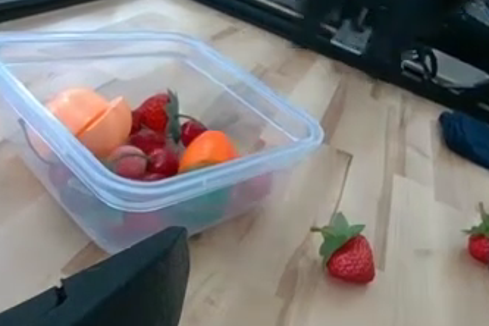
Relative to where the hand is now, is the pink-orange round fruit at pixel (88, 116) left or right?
Left
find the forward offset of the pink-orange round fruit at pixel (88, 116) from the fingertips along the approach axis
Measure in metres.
0.199 m
